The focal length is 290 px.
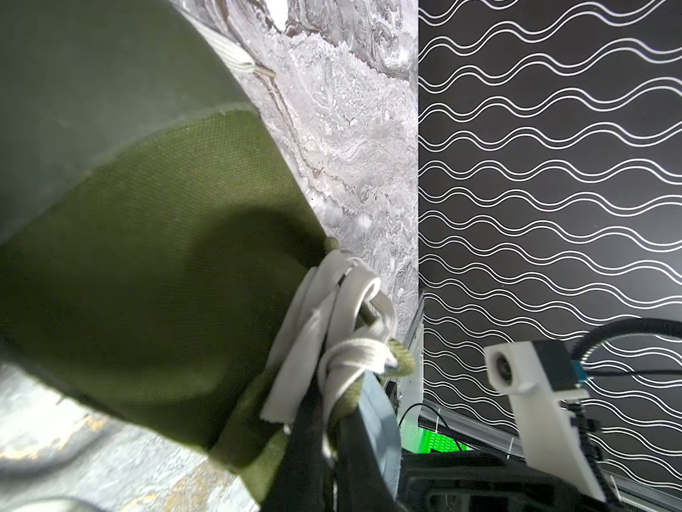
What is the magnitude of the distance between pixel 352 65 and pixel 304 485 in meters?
0.25

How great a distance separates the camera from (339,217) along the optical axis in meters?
0.24

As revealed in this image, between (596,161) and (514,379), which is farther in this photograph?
(596,161)

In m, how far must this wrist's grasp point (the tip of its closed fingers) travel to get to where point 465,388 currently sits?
0.64

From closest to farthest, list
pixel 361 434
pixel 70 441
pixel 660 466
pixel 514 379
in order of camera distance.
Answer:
pixel 361 434 → pixel 70 441 → pixel 514 379 → pixel 660 466

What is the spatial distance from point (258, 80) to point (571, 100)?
0.41 metres

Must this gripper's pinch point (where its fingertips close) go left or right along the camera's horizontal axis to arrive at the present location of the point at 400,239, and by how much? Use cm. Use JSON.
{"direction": "right", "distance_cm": 8.3}

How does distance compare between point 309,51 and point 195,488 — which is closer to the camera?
point 195,488

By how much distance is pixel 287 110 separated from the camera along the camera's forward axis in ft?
0.54

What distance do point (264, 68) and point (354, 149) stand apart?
0.11 metres

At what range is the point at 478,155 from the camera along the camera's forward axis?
43.5cm

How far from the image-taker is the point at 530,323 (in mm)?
504

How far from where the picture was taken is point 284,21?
15.3cm

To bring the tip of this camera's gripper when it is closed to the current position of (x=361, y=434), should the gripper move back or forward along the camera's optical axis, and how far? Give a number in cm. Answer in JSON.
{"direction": "back", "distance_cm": 2.3}

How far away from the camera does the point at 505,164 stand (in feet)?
1.39

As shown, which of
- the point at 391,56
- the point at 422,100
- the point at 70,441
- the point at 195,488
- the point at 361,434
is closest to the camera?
the point at 361,434

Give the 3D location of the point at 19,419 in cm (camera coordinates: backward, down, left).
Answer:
(-8.2, 4.5, 9.4)

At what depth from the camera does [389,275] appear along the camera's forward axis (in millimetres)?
371

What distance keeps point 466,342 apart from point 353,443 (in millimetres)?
578

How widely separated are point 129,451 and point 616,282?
56.5 centimetres

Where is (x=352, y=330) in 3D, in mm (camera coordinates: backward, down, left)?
(-92, 22, -3)

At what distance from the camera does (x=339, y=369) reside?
8.5 cm

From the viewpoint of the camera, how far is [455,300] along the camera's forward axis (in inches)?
21.97

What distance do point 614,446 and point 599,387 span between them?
119 millimetres

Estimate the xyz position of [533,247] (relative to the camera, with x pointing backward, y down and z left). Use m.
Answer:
(-0.451, -0.013, -0.297)

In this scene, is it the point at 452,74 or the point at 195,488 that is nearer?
the point at 195,488

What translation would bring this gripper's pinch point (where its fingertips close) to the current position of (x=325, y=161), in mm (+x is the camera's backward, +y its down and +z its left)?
(-111, -112, 9)
